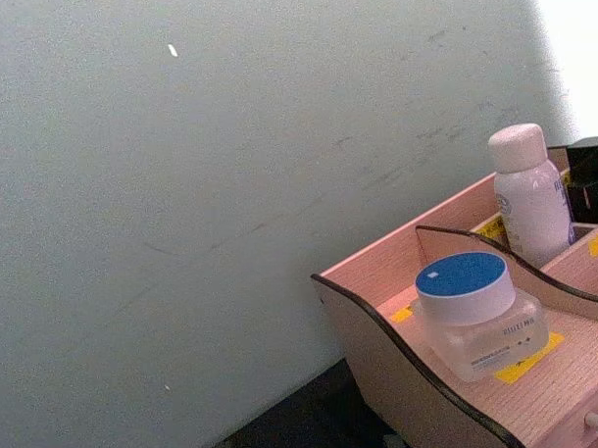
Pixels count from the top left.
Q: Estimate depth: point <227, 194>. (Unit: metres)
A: 0.372 metres
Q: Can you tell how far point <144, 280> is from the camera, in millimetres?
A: 366 millimetres
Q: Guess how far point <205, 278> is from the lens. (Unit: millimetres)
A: 384 millimetres
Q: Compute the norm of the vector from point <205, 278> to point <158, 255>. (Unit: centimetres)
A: 5.1 centimetres
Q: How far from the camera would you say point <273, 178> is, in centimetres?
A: 38.3 centimetres
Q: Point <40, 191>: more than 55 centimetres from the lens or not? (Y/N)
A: N
